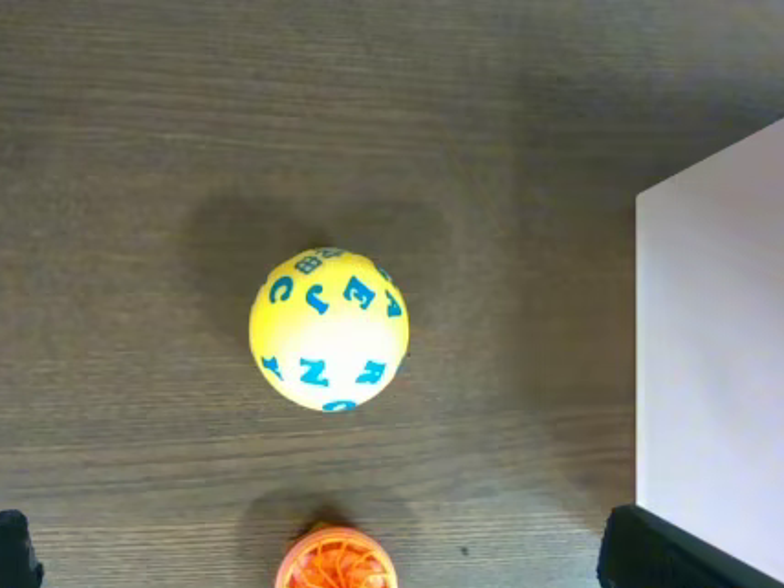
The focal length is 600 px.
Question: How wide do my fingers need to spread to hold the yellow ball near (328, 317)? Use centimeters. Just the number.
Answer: 6.2

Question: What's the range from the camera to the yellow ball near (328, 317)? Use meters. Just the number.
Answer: 0.220

